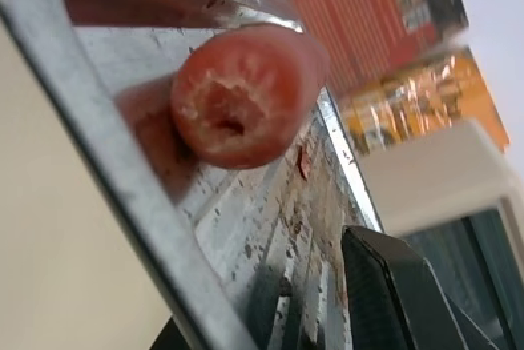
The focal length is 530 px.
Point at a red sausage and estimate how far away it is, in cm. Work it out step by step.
Pixel: (244, 101)
Opposite edges: (190, 54), (300, 129)
Apparent size = √((300 − 190)² + (129 − 54)²) = 133 px
Physical size ≈ 1.8 cm
Depth = focal length × physical size / apparent size = 530 × 1.8 / 133 = 7.2 cm
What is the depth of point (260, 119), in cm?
6.6
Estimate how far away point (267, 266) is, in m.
0.082
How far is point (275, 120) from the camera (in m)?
0.067
